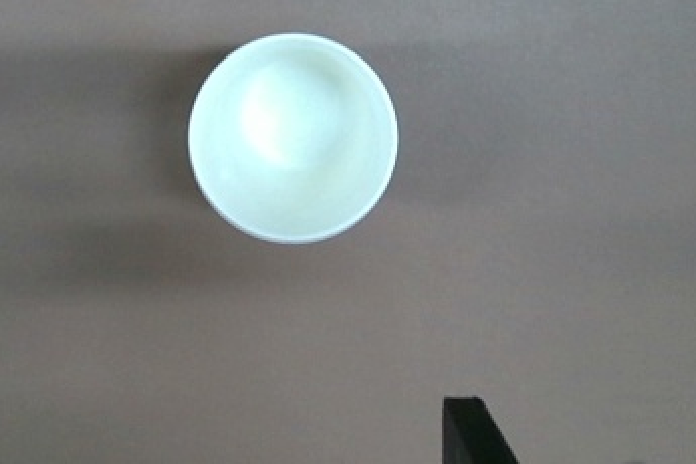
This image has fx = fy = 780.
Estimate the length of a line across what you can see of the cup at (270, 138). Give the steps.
True size ≈ 7.7 cm
Edges: (188, 138), (398, 138)
Size in pixels = 398 - 188 = 210 px
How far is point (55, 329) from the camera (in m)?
0.383
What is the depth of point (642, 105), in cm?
35.5
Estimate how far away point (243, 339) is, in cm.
37.9
